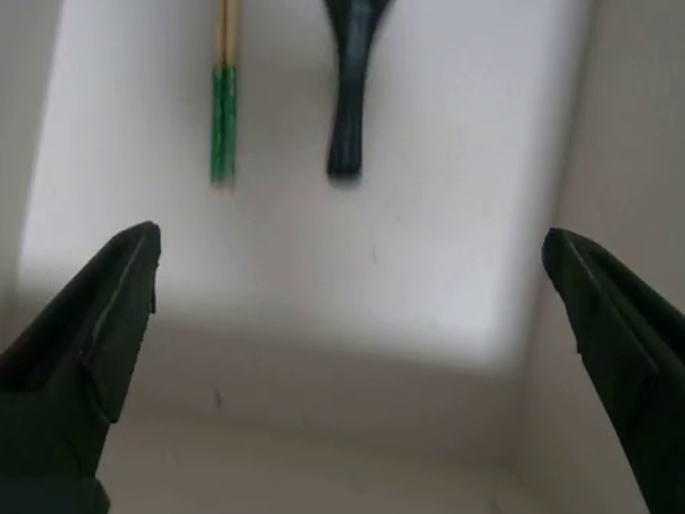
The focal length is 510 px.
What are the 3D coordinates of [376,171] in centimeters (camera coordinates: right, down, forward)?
(2.2, -5.7, 33.8)

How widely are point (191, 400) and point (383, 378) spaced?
0.125 meters

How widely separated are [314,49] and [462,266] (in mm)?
172

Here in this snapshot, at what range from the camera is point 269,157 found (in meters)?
0.330

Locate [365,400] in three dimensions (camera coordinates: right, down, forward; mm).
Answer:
(15, 94, 337)

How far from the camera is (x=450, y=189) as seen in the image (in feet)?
1.128

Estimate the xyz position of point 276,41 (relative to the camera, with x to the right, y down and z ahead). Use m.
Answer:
(-0.043, -0.139, 0.327)

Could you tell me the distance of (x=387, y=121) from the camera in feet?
1.107

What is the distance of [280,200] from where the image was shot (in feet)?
1.089

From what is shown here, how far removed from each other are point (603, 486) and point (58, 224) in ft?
1.094

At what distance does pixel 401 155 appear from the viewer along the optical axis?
1.114ft

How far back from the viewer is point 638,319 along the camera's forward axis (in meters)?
0.093

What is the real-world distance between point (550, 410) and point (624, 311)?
232mm

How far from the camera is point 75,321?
8.4 centimetres

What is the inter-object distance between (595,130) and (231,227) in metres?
0.223

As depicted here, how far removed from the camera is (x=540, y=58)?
1.132 ft

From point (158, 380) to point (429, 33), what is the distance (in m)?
0.285

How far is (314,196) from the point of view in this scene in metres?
0.334
